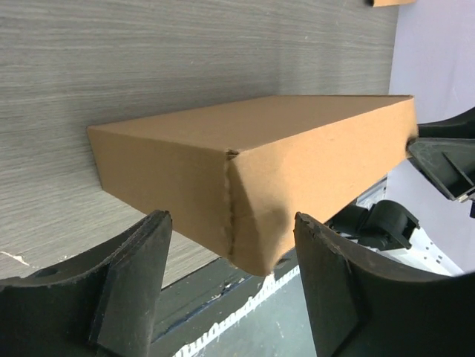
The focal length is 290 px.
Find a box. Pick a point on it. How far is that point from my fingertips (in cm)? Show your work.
Where the fingertips would meet: pixel (231, 216), depth ≈ 14.9 cm
Box: pixel (233, 169), depth ≈ 12.8 cm
Ahead = object depth - fingertip depth = 12.8 - 14.9 = -2.1 cm
Right of the fingertips ≈ 0.1 cm
Down from the fingertips ≈ -2.3 cm
Total distance = √(ahead² + right² + down²) = √((-2.1)² + 0.1² + (-2.3)²) = 3.1 cm
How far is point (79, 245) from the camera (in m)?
0.267
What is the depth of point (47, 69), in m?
0.223
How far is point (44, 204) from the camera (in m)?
0.240
